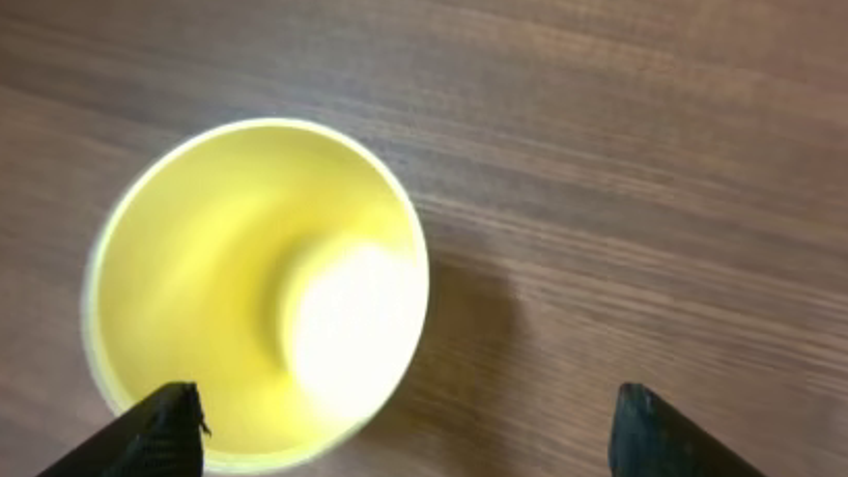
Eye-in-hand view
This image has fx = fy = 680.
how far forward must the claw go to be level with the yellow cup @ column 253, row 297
0.11 meters.

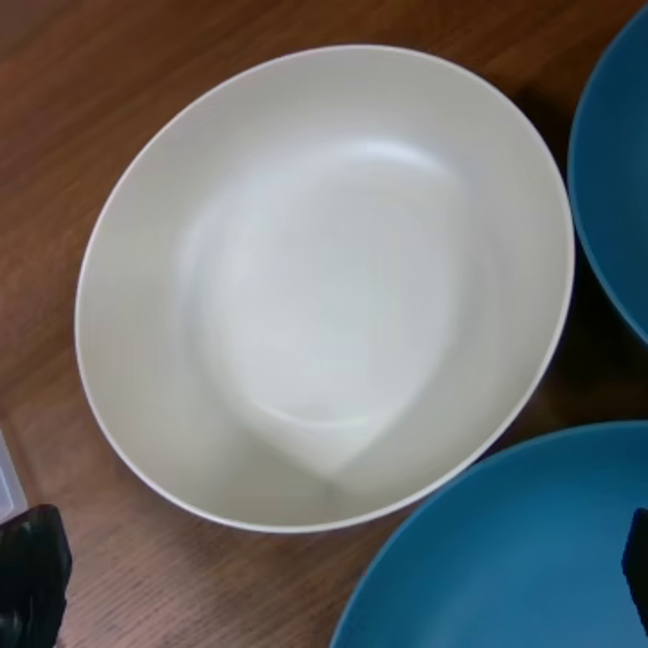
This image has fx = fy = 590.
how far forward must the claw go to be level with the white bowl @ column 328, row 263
0.19 meters.

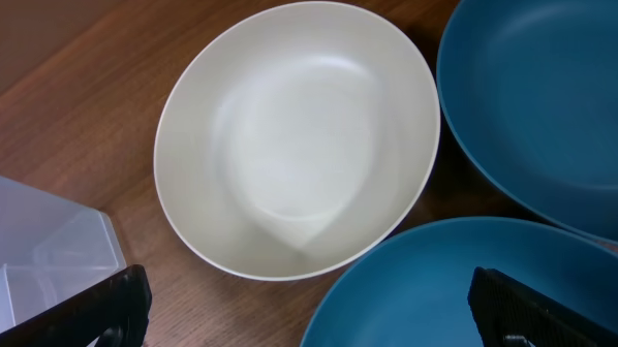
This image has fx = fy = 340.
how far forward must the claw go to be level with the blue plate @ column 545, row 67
0.18 meters.

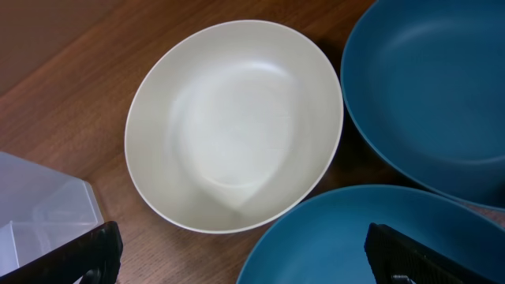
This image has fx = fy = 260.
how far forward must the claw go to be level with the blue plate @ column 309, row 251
0.08 meters.

